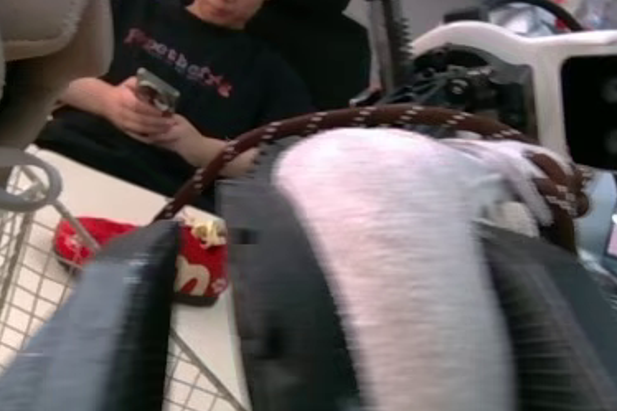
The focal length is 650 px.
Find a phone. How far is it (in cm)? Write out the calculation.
Location: (152, 91)
Edge pixels: (138, 79), (176, 106)
Apparent span = sqrt((176 - 138)**2 + (106 - 79)**2) = 47 px
Physical span ~ 7.3 cm
Distance from the camera = focal length * physical span / apparent span = 650 * 7.3 / 47 = 101.0 cm
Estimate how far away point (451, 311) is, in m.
0.066
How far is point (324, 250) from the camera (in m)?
0.072
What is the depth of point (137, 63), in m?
1.238
